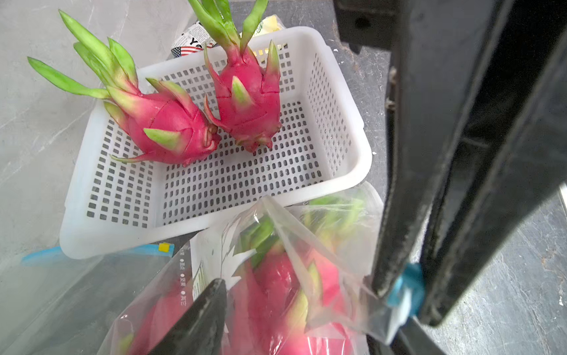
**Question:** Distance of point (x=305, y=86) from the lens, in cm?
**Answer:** 39 cm from the camera.

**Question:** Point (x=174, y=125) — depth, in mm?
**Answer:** Roughly 309 mm from the viewpoint.

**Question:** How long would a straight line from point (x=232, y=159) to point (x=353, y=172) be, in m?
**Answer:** ~0.22 m

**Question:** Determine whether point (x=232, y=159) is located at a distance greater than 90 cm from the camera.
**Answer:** no

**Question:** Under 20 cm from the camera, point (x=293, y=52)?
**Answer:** no

